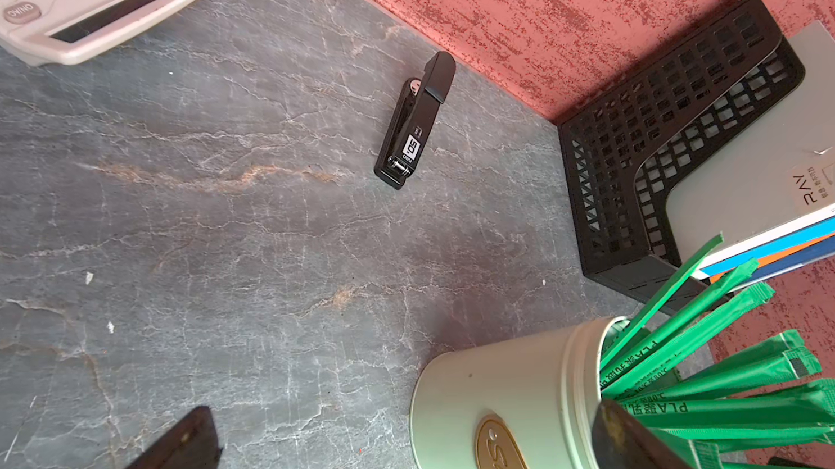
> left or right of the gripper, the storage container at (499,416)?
right
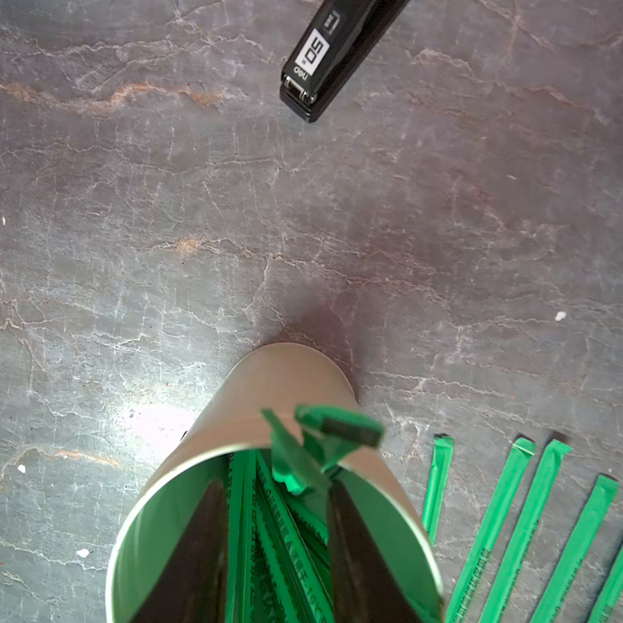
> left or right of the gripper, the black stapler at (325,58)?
right
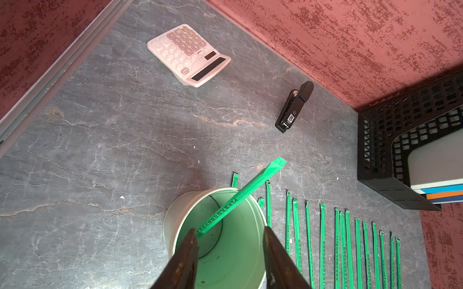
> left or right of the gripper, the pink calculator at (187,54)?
left
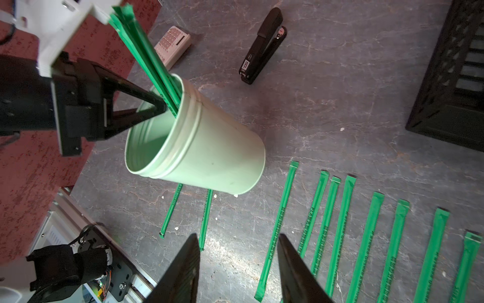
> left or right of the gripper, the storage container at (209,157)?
left
